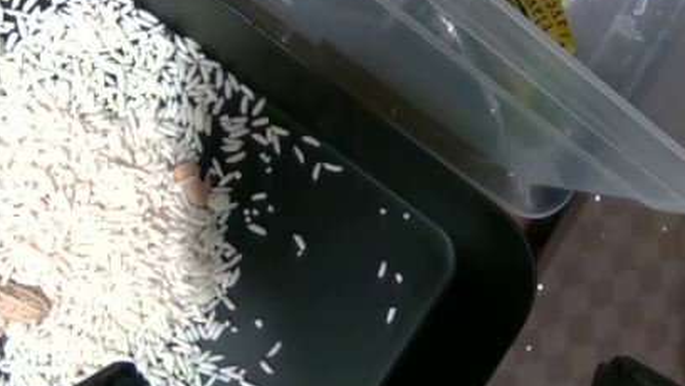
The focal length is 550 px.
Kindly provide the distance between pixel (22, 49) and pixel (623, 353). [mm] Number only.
252
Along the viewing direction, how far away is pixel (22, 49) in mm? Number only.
172
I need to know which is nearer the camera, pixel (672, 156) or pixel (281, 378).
pixel (672, 156)
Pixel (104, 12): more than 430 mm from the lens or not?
no
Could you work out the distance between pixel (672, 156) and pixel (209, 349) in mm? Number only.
152
